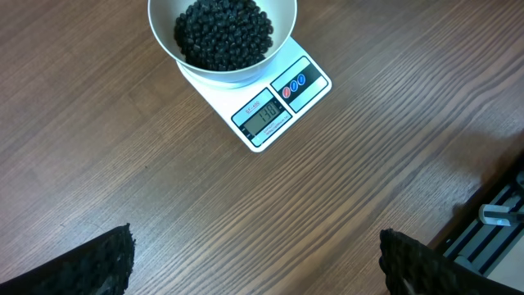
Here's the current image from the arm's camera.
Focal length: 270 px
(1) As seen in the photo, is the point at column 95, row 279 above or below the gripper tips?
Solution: Below.
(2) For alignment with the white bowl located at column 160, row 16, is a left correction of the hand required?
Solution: Yes.
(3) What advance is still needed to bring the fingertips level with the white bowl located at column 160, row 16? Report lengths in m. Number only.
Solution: 0.278
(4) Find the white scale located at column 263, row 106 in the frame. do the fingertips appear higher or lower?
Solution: Lower.
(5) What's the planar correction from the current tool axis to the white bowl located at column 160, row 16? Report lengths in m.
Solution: left: 0.121, up: 0.074
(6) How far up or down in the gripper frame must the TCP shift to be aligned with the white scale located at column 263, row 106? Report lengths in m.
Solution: down: 0.038
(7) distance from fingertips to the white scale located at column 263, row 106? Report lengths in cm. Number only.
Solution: 28.3
